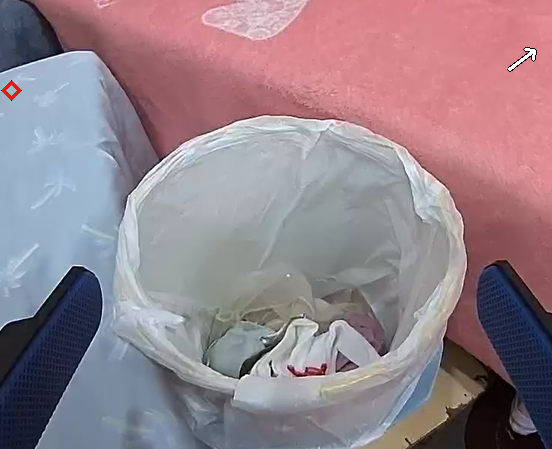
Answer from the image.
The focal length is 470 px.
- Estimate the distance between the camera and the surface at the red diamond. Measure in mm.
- 524 millimeters
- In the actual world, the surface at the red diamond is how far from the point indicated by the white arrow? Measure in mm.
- 632 millimeters
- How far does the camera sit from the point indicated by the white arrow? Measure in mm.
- 412 millimeters
